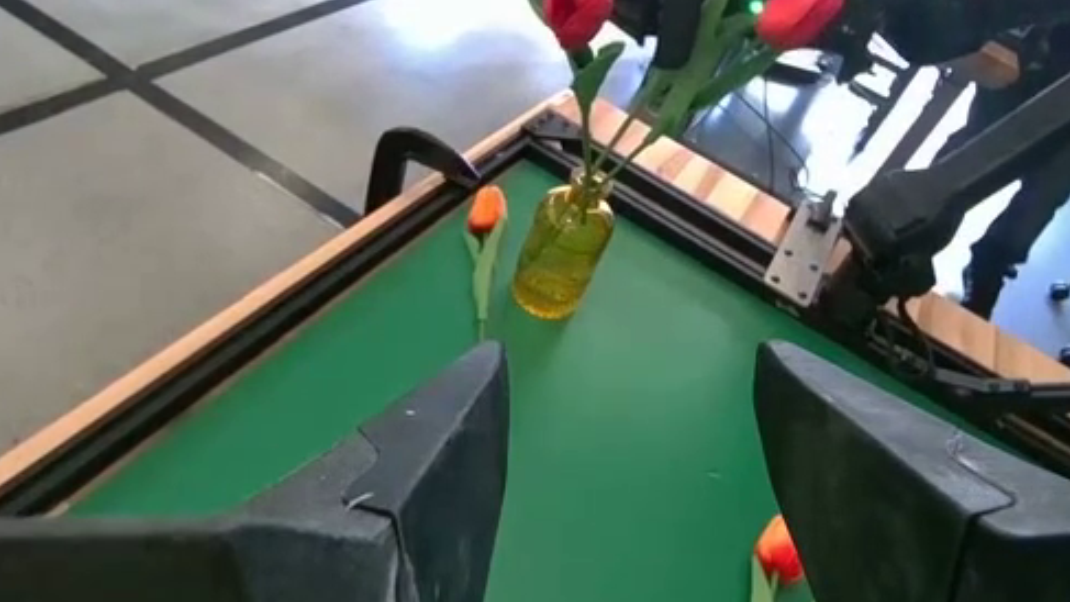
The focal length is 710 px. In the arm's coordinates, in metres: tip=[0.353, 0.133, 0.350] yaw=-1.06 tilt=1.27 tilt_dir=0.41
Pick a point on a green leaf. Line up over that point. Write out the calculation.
Green leaf: at (763, 598)
Spot straight below the gripper: below the picture
Offset right in the picture: about 0.228 m
Offset up in the picture: about 0.150 m
Picture right, in the arm's axes = (cos(yaw), sin(yaw)) = (cos(-1.06), sin(-1.06)) = (0.489, -0.872)
Picture up, in the arm's axes = (-sin(yaw), cos(yaw)) = (0.872, 0.489)
Move = offset right * picture right + offset up * picture up = 0.228 * (0.489, -0.872) + 0.150 * (0.872, 0.489) = (0.242, -0.125) m
Target = tip + move = (0.353, 0.133) + (0.242, -0.125) = (0.595, 0.008) m
Distance to move = sqrt(0.242^2 + (-0.125)^2) = 0.272 m
Lined up to begin with (within 0.02 m)? 0.272 >= 0.02, so no
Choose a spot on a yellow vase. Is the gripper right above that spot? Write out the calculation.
Yellow vase: at (572, 227)
Spot straight below the gripper: below the picture
Offset right in the picture: about 0.066 m
Offset up in the picture: about 0.371 m
Picture right, in the arm's axes = (cos(yaw), sin(yaw)) = (cos(-1.06), sin(-1.06)) = (0.489, -0.872)
Picture up, in the arm's axes = (-sin(yaw), cos(yaw)) = (0.872, 0.489)
Move = offset right * picture right + offset up * picture up = 0.066 * (0.489, -0.872) + 0.371 * (0.872, 0.489) = (0.356, 0.124) m
Target = tip + move = (0.353, 0.133) + (0.356, 0.124) = (0.709, 0.257) m
Distance to move = sqrt(0.356^2 + 0.124^2) = 0.377 m
Lined up (within 0.02 m)? 0.377 >= 0.02, so no
